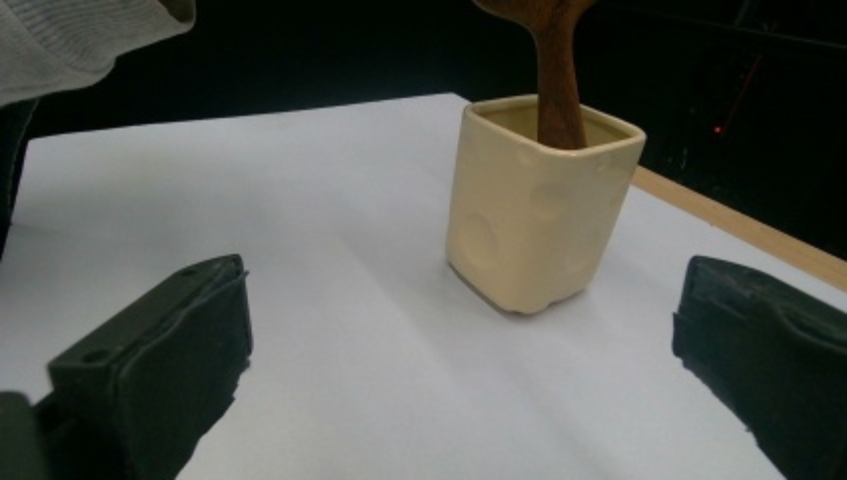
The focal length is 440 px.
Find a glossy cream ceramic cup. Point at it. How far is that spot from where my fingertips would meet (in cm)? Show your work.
Where the fingertips would meet: pixel (456, 273), depth ≈ 11.2 cm
Glossy cream ceramic cup: pixel (536, 201), depth ≈ 21.4 cm
Forward = object depth - fingertip depth = 21.4 - 11.2 = 10.2 cm
Right of the fingertips ≈ 4.8 cm
Down from the fingertips ≈ -2.8 cm
Straight-line distance = sqrt(forward^2 + right^2 + down^2) = sqrt(10.2^2 + 4.8^2 + (-2.8)^2) = 11.6 cm
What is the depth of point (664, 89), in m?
1.41
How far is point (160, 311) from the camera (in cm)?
6.6
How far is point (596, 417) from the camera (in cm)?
20.8
